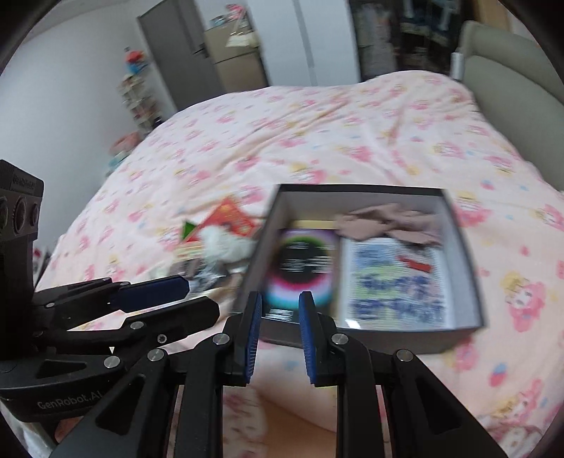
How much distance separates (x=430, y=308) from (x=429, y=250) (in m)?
0.103

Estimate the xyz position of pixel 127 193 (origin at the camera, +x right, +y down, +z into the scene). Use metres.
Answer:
(-0.588, -0.180, 0.674)

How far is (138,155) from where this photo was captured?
0.898 metres

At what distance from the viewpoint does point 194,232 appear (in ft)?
1.384

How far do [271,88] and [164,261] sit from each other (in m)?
0.985

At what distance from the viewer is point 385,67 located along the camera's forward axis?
3.813ft

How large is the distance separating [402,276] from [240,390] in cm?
28.0

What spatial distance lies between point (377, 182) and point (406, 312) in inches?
11.86

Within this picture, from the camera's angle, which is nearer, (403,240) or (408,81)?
(403,240)

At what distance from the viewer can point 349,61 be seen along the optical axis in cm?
120.5

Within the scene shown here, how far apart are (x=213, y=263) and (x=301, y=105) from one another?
0.738 m

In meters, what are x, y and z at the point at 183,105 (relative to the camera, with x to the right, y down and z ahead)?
(-1.291, -1.789, 2.282)

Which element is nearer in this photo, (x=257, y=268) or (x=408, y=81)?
(x=257, y=268)

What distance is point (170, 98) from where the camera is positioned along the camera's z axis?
2201mm

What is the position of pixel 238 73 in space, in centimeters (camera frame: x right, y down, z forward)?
(-37.8, -152.3, 153.6)

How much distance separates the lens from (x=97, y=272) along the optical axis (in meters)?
0.444

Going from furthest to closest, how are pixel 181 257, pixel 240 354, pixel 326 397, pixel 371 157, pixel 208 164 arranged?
pixel 208 164 > pixel 371 157 > pixel 181 257 > pixel 326 397 > pixel 240 354

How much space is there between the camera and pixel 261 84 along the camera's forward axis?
159.0cm

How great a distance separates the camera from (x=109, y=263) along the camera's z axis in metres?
0.454

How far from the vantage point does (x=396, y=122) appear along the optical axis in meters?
0.554

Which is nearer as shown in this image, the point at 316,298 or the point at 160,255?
the point at 316,298

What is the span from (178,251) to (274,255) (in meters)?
0.214

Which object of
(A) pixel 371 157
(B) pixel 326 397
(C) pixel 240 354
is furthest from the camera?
(A) pixel 371 157
